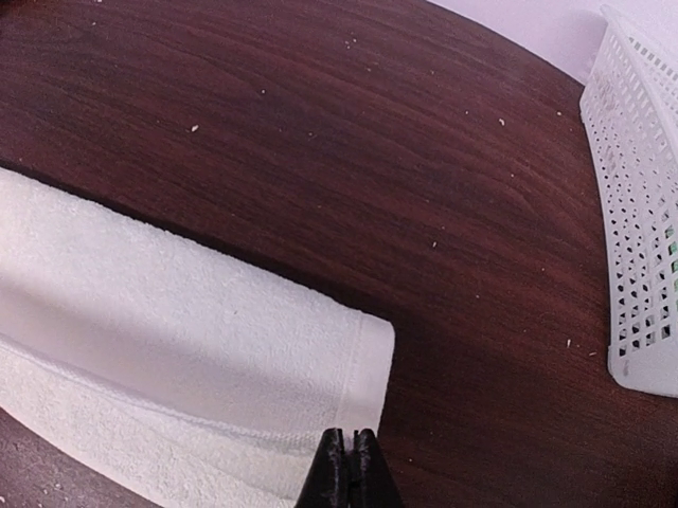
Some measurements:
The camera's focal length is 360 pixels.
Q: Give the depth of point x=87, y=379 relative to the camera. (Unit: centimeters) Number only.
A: 13
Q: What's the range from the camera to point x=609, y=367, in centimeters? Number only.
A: 18
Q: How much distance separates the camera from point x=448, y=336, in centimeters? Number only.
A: 18
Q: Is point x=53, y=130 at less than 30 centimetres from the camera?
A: yes
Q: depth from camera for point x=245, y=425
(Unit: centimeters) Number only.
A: 14
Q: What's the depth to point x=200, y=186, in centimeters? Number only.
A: 19
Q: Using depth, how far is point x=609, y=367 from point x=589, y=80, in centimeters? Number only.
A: 26
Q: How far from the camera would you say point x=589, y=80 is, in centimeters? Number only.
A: 26
